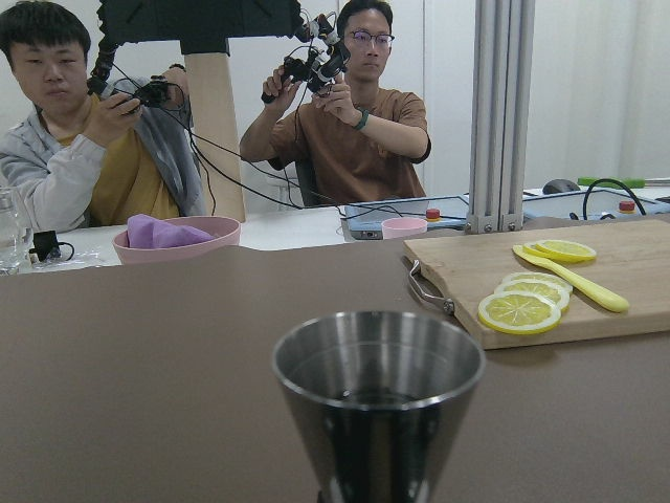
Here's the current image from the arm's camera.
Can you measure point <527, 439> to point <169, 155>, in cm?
roughly 138.5 cm
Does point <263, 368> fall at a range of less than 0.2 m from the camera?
nope
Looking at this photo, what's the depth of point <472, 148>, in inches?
roughly 24.0 in
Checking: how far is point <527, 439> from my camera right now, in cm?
roughly 26.9 cm
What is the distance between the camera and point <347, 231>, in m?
roughly 1.063 m
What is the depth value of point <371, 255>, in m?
roughly 0.588 m
